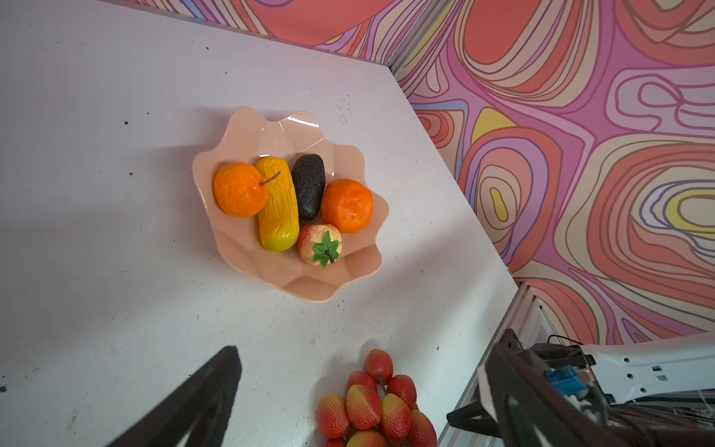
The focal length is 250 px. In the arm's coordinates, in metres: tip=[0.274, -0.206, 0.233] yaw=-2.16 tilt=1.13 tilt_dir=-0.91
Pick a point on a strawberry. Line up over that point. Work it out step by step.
Strawberry: pixel (331, 415)
Where the gripper would land: (233, 382)
Offset right in the picture ≈ 0.093 m
Offset up in the picture ≈ -0.027 m
Picture right, in the arm's axes = (cos(yaw), sin(yaw)) = (cos(-2.16), sin(-2.16)) = (-0.556, -0.831)
Picture up, in the arm's axes = (-sin(yaw), cos(yaw)) = (0.831, -0.556)
Move = offset right * picture right + offset up * picture up = 0.093 * (-0.556, -0.831) + (-0.027) * (0.831, -0.556) = (-0.074, -0.062) m
Goal = tip + move = (0.274, -0.206) + (-0.074, -0.062) = (0.200, -0.268) m
Length of the move = sqrt((-0.074)^2 + (-0.062)^2) = 0.097 m
Lined up before the move (within 0.02 m)? 0.097 >= 0.02, so no
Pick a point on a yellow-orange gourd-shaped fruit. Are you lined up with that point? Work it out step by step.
Yellow-orange gourd-shaped fruit: pixel (279, 227)
Where the gripper would land: (233, 382)
Offset right in the picture ≈ 0.007 m
Offset up in the picture ≈ 0.146 m
Picture right, in the arm's axes = (cos(yaw), sin(yaw)) = (cos(-2.16), sin(-2.16)) = (-0.556, -0.831)
Picture up, in the arm's axes = (-sin(yaw), cos(yaw)) = (0.831, -0.556)
Move = offset right * picture right + offset up * picture up = 0.007 * (-0.556, -0.831) + 0.146 * (0.831, -0.556) = (0.117, -0.087) m
Goal = tip + move = (0.274, -0.206) + (0.117, -0.087) = (0.391, -0.293) m
Length of the move = sqrt(0.117^2 + (-0.087)^2) = 0.146 m
Lined up (within 0.02 m)? 0.146 >= 0.02, so no
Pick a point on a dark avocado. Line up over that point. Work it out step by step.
Dark avocado: pixel (309, 170)
Where the gripper would land: (233, 382)
Offset right in the picture ≈ 0.034 m
Offset up in the picture ≈ 0.245 m
Picture right, in the arm's axes = (cos(yaw), sin(yaw)) = (cos(-2.16), sin(-2.16)) = (-0.556, -0.831)
Picture up, in the arm's axes = (-sin(yaw), cos(yaw)) = (0.831, -0.556)
Move = offset right * picture right + offset up * picture up = 0.034 * (-0.556, -0.831) + 0.245 * (0.831, -0.556) = (0.185, -0.164) m
Goal = tip + move = (0.274, -0.206) + (0.185, -0.164) = (0.459, -0.370) m
Length of the move = sqrt(0.185^2 + (-0.164)^2) = 0.247 m
Lined up before the move (within 0.02 m)? 0.247 >= 0.02, so no
